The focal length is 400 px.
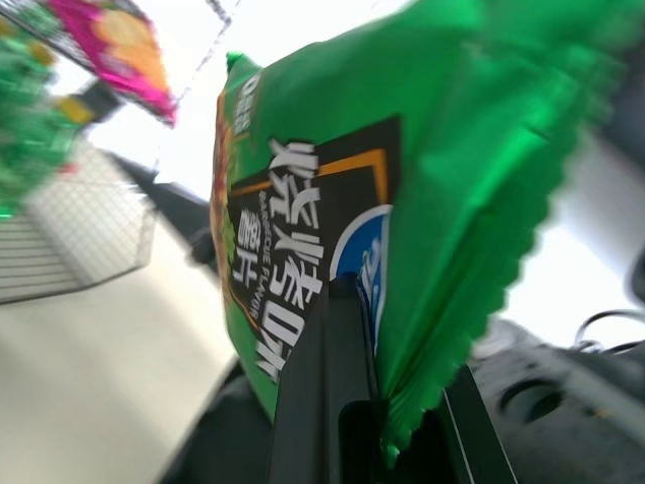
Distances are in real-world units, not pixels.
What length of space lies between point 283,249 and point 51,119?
1.274 ft

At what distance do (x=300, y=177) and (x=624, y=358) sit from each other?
272 millimetres

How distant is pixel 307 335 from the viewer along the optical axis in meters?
0.07

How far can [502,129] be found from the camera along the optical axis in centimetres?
6.2

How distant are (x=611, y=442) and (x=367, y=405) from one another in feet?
0.69

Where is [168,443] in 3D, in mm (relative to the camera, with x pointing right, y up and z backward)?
(-158, -207, -403)

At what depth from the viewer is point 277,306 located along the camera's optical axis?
0.421ft

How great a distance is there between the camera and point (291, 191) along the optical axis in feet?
0.38

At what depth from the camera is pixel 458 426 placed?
6.0cm

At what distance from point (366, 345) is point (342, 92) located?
5.6cm

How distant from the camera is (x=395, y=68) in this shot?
2.98 inches

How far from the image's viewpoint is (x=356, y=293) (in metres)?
0.08

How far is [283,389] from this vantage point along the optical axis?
2.65 inches

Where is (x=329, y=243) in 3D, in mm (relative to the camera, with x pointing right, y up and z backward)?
(2, 0, -101)

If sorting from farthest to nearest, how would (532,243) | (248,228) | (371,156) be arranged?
(248,228)
(371,156)
(532,243)

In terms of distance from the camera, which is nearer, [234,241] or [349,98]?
[349,98]

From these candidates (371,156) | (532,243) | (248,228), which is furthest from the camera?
(248,228)

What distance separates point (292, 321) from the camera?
0.398 feet

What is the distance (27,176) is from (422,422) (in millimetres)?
459

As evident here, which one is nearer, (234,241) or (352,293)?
(352,293)

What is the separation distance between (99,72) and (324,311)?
1.164 ft

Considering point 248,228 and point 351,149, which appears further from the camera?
point 248,228

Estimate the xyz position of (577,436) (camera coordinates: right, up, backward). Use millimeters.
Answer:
(137, -105, -211)
